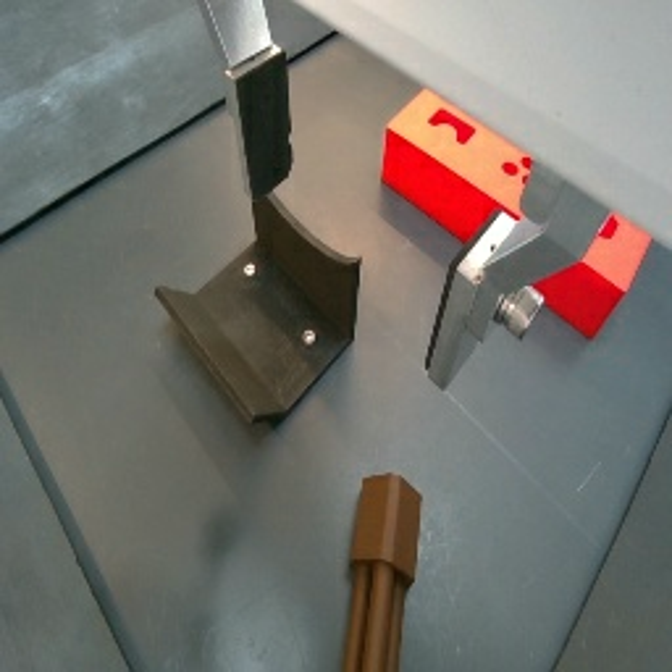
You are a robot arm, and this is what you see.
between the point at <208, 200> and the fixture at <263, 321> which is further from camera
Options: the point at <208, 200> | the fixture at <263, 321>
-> the point at <208, 200>
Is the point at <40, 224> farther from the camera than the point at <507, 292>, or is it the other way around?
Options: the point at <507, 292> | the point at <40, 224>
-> the point at <40, 224>
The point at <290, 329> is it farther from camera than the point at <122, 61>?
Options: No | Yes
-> No
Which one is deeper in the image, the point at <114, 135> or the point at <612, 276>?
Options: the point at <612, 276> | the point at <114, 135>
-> the point at <114, 135>
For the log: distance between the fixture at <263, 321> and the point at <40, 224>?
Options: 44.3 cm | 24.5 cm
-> 24.5 cm
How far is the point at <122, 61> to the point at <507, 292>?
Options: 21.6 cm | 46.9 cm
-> 46.9 cm
